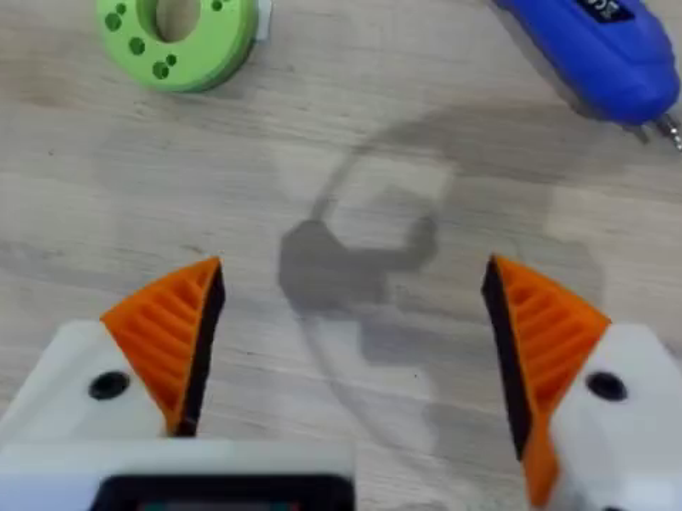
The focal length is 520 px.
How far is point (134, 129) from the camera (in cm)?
32.6
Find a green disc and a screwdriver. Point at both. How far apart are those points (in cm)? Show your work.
Green disc: at (188, 64), depth ≈ 29.5 cm
Screwdriver: at (601, 37), depth ≈ 24.8 cm
Difference in the image plane ≈ 21.2 cm
Depth difference = 29.5 − 24.8 = 4.7 cm
Distance = √(difference in the image plane² + depth difference²) = √(21.2² + 4.7²) = 21.7 cm
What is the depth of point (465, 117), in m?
0.301
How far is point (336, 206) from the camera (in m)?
0.318
